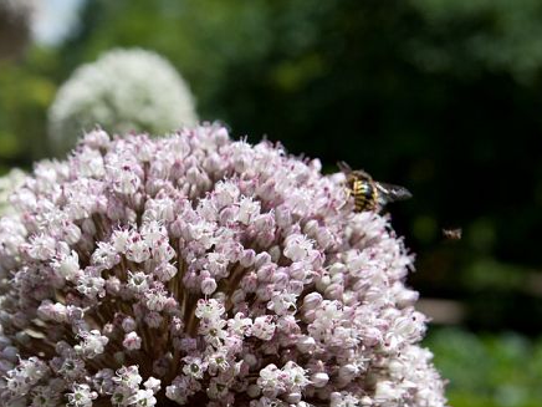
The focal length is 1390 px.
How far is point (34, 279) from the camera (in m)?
0.273
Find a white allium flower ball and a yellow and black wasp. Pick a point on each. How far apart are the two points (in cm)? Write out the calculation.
White allium flower ball: at (189, 376), depth ≈ 26.1 cm
Yellow and black wasp: at (371, 191), depth ≈ 30.1 cm
Offset in the image plane ≈ 5.6 cm
Depth offset = 30.1 − 26.1 = 4.0 cm
Total distance = √(offset in the image plane² + depth offset²) = √(5.6² + 4.0²) = 6.9 cm
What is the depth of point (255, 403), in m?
0.260
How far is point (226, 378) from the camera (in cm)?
26.0
